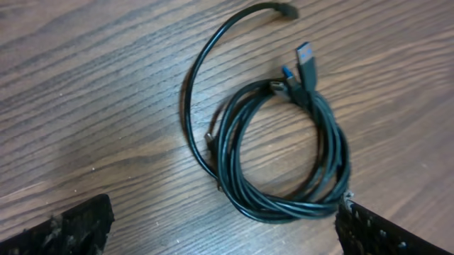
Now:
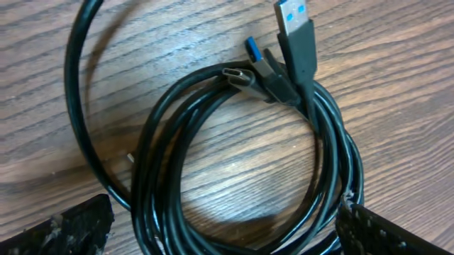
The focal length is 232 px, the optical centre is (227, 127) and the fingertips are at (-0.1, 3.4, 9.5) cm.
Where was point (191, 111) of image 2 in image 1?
[246, 111]
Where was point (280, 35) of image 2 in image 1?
[298, 64]
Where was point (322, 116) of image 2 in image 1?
[321, 114]
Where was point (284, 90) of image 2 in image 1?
[301, 95]
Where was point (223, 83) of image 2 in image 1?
[264, 91]
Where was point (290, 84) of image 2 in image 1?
[304, 92]
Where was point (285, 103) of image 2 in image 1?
[300, 104]
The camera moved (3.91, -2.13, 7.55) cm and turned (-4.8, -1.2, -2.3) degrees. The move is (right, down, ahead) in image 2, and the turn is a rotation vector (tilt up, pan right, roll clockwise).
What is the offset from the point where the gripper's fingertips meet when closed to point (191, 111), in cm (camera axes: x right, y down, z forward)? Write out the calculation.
In image 1: (246, 111)
Lens distortion: small
With the camera's turn undone = (246, 111) rotated by (4.8, 1.2, 2.3) degrees = (252, 92)
Shift in x = 252 - 191 = 61 px
Pixels from centre = 252 - 227 = 25 px
Depth = (focal length × move right - pixels from centre × move ahead) / shift = (232 × 3.91 - 25 × 7.55) / 61 = (907.12 - 188.75) / 61 = 718.37 / 61 = 11.8 cm
Right of the camera = (x - centre x) × depth / focal length = (191 - 227) × 11.8 / 232 = -1.8 cm
Down from the camera = (y - centre y) × depth / focal length = (111 - 127) × 11.8 / 232 = -0.8 cm
From the fingertips = (right, down, depth) - fingertips = (-1.8, -0.8, 11.8) - (-0.1, 3.4, 9.5) = (-1.7, -4.2, 2.3) cm
Between the fingers? no
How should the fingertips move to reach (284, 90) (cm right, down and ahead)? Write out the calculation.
In image 1: (301, 95)
Lens distortion: small
With the camera's turn undone = (301, 95) rotated by (4.8, 1.2, 2.3) degrees = (309, 78)
Shift in x = 309 - 284 = 25 px
Pixels from centre = 309 - 227 = 82 px
Depth = (focal length × move right - pixels from centre × move ahead) / shift = (232 × 3.91 - 82 × 7.55) / 25 = (907.12 - 619.1) / 25 = 288.02 / 25 = 11.5 cm
Right of the camera = (x - centre x) × depth / focal length = (284 - 227) × 11.5 / 232 = 2.8 cm
Down from the camera = (y - centre y) × depth / focal length = (90 - 127) × 11.5 / 232 = -1.8 cm
From the fingertips = (right, down, depth) - fingertips = (2.8, -1.8, 11.5) - (-0.1, 3.4, 9.5) = (2.9, -5.2, 2.0) cm
Between the fingers? no
